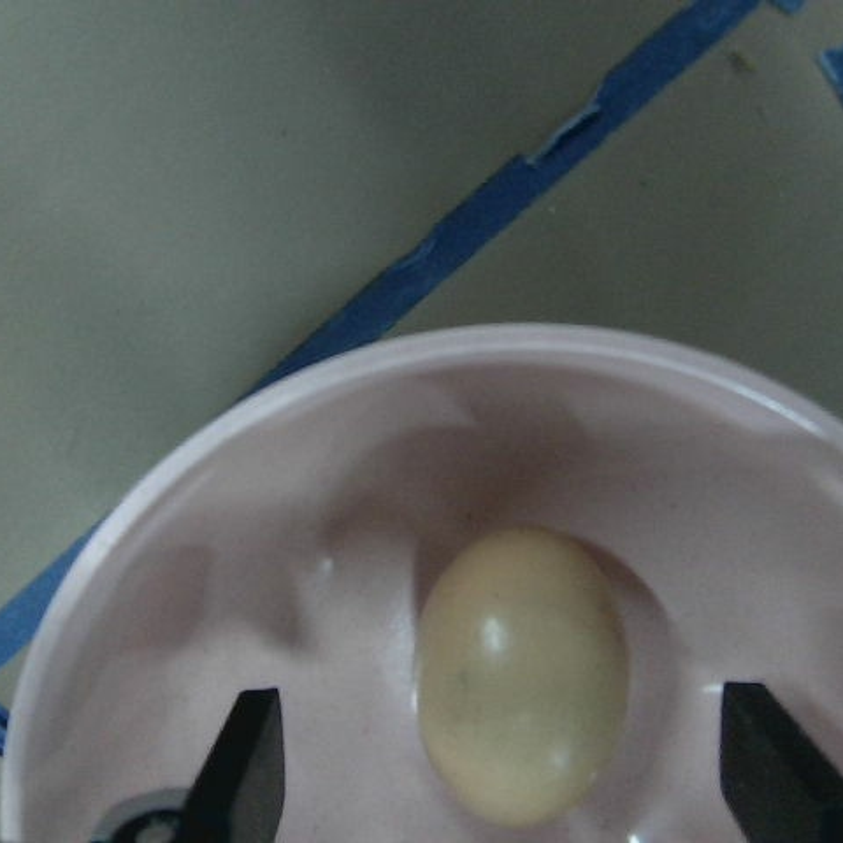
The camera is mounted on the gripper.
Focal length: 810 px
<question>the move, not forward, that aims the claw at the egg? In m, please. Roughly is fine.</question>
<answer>right 0.00, up 0.02</answer>
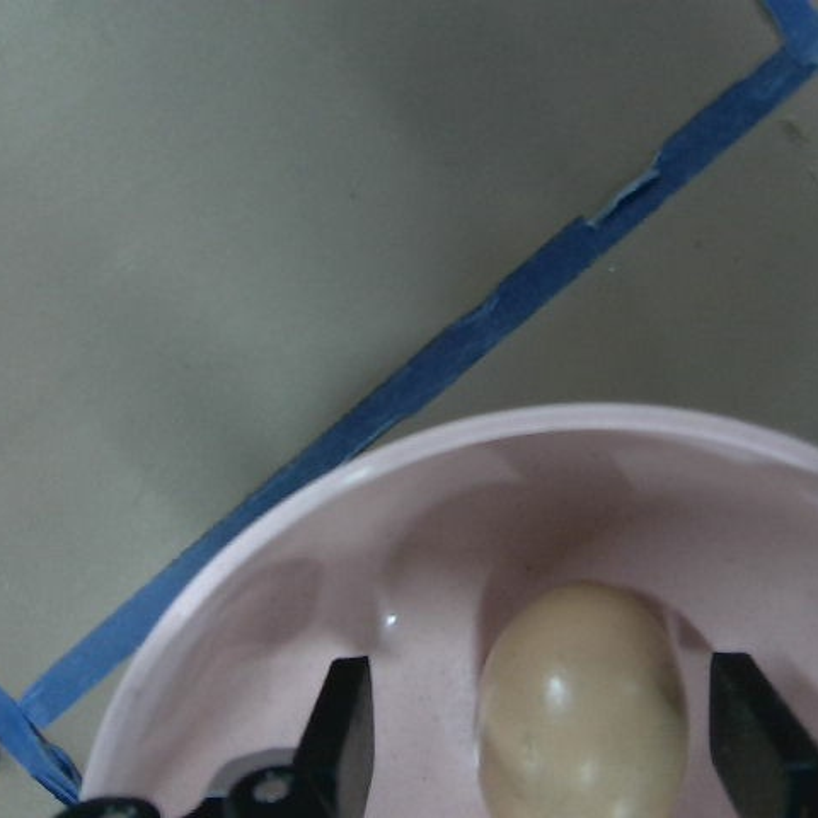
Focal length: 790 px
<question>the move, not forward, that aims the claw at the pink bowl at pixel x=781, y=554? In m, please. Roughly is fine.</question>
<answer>right 0.05, up 0.03</answer>
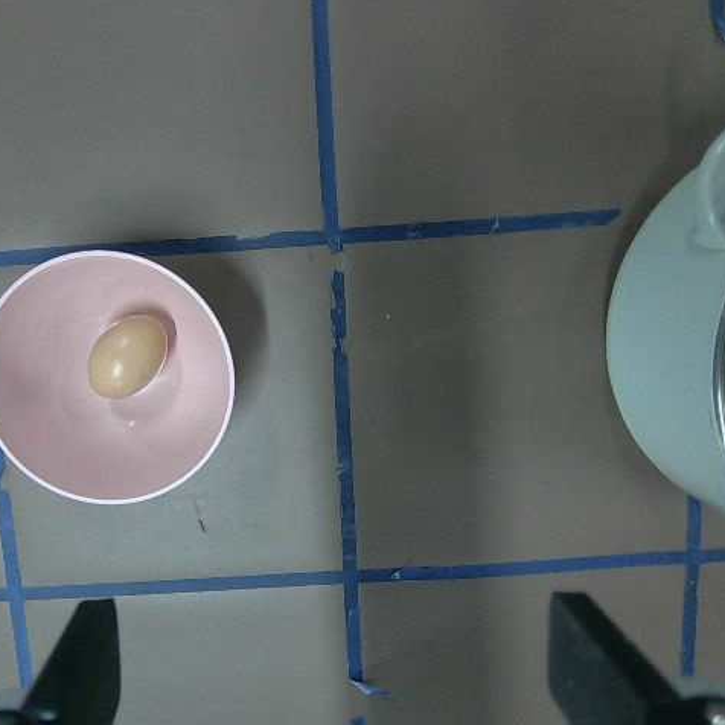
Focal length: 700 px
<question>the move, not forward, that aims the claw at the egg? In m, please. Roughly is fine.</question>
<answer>left 0.10, up 0.03</answer>
